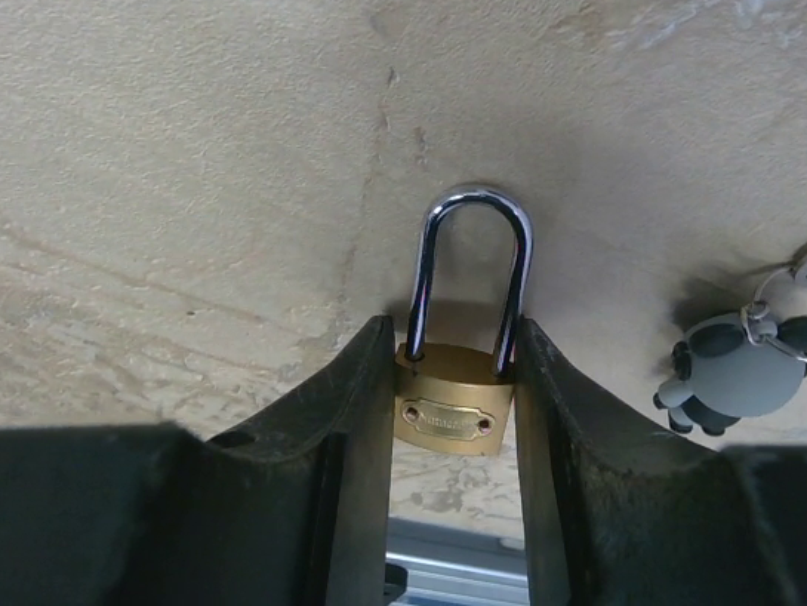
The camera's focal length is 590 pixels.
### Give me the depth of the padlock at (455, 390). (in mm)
roughly 132 mm

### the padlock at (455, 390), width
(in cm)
roughly 2.5 cm

